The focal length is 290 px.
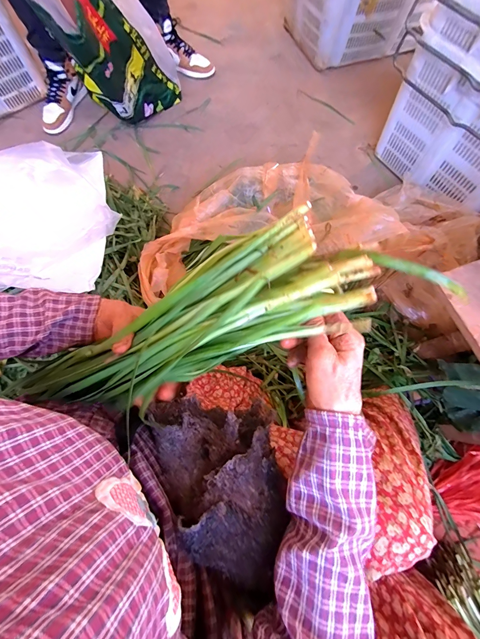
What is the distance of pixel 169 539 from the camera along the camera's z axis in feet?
0.95

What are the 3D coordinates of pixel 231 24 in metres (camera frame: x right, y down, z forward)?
(-0.039, -1.338, 1.303)

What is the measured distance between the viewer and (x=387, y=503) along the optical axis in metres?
0.29

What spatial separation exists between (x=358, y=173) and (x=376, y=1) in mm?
641

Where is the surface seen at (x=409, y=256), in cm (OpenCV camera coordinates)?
(38.6, -14.5, 65.7)

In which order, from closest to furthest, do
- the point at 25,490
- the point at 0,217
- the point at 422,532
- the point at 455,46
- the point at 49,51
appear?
the point at 25,490 → the point at 422,532 → the point at 0,217 → the point at 455,46 → the point at 49,51

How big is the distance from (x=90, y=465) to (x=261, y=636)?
0.19 meters

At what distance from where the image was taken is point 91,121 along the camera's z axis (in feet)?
3.63

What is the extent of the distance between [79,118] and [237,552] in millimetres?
1444

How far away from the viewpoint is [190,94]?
1142mm

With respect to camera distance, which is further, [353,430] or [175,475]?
[175,475]

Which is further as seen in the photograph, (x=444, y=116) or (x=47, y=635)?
(x=444, y=116)

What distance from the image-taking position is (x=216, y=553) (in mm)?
273

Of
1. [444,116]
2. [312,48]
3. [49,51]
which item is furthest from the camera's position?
[312,48]

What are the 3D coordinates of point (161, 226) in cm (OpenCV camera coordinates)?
(-24.8, -29.4, 90.4)

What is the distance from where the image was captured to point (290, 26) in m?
1.27

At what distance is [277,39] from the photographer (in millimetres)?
1298

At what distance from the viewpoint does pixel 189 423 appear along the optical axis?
34.9 centimetres

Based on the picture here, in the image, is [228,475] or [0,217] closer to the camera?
[228,475]

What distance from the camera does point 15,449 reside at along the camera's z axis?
0.19 m

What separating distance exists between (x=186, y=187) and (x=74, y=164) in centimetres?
33.9

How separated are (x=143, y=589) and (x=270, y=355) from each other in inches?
20.86

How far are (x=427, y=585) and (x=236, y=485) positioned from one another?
0.34 metres
